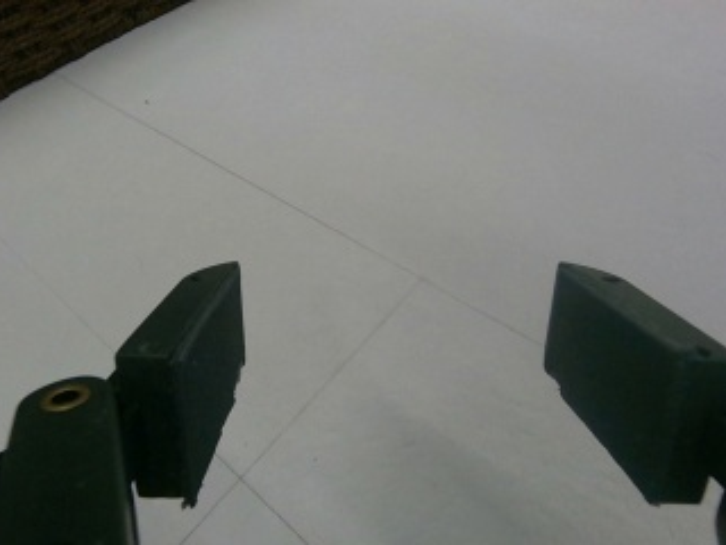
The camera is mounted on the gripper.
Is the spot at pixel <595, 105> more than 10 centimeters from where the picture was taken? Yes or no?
Yes.
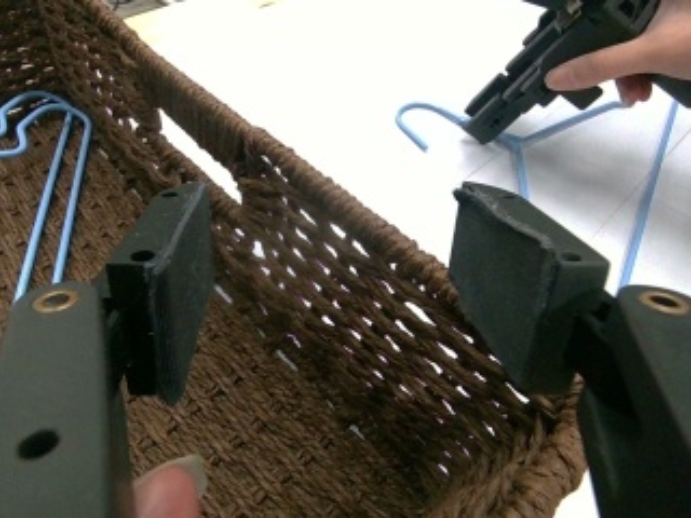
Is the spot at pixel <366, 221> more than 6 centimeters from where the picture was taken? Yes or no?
Yes.
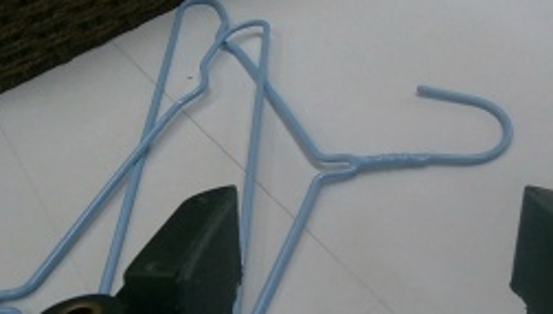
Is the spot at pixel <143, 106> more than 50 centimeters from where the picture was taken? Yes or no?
No.
